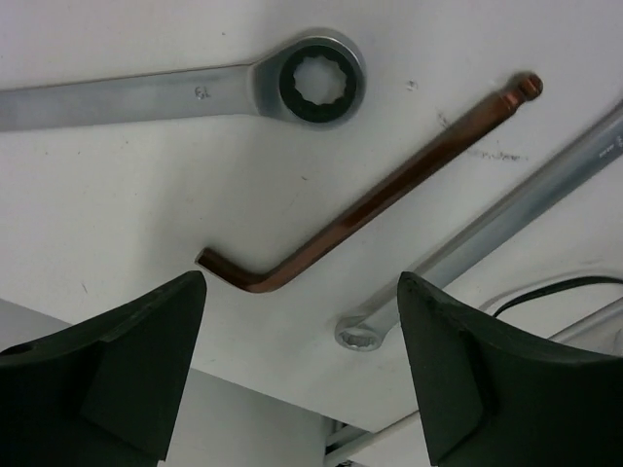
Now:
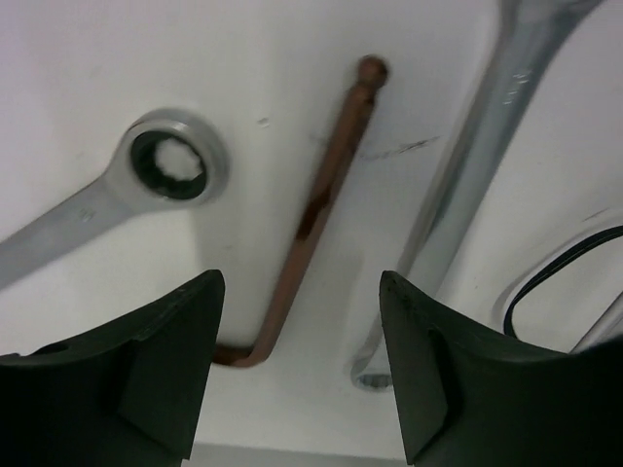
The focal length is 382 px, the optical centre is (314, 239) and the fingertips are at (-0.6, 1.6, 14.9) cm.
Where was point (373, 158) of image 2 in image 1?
[473, 153]
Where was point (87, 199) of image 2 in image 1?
[209, 80]
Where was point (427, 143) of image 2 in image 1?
[518, 160]
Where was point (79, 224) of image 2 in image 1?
[189, 98]
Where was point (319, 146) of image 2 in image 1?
[442, 126]
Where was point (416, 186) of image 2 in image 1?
[488, 190]
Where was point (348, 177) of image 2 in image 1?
[448, 164]
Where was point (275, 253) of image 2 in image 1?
[343, 200]
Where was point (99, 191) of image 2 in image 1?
[229, 77]
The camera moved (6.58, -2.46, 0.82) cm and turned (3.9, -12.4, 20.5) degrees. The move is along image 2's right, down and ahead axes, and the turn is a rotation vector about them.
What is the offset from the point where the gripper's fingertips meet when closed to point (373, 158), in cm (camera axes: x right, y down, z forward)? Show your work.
Match in image 1: (473, 153)
Lens distortion: small
Corrected for the turn = (473, 153) rotated by (-3.9, 12.4, -20.5) degrees = (533, 101)
Parallax in x = 533 - 373 = 160 px
Pixels from centre = 533 - 314 = 219 px
Depth = (focal length × move right - pixels from centre × move ahead) / parallax = (382 × 6.58 - 219 × 0.82) / 160 = (2513.56 - 179.58) / 160 = 2333.98 / 160 = 14.6 cm
Right of the camera = (x - centre x) × depth / focal length = (373 - 314) × 14.6 / 382 = 2.3 cm
Down from the camera = (y - centre y) × depth / focal length = (158 - 239) × 14.6 / 382 = -3.1 cm
Offset = (right, down, depth) - fingertips = (2.3, -3.1, 14.6) - (-0.6, 1.6, 14.9) = (2.9, -4.7, -0.3) cm
Would closing now pinch that exact spot? no
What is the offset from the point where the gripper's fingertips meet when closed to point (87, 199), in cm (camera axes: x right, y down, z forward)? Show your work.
Match in image 1: (209, 80)
Lens distortion: small
Corrected for the turn = (209, 80) rotated by (-3.9, 12.4, -20.5) degrees = (253, 145)
Parallax in x = 253 - 87 = 166 px
Pixels from centre = 253 - 314 = -61 px
Depth = (focal length × move right - pixels from centre × move ahead) / parallax = (382 × 6.58 - (-61) × 0.82) / 166 = (2513.56 - (-50.02)) / 166 = 2563.58 / 166 = 15.4 cm
Right of the camera = (x - centre x) × depth / focal length = (87 - 314) × 15.4 / 382 = -9.2 cm
Down from the camera = (y - centre y) × depth / focal length = (199 - 239) × 15.4 / 382 = -1.6 cm
Offset = (right, down, depth) - fingertips = (-9.2, -1.6, 15.4) - (-0.6, 1.6, 14.9) = (-8.6, -3.2, 0.5) cm
Would closing now pinch that exact spot? no
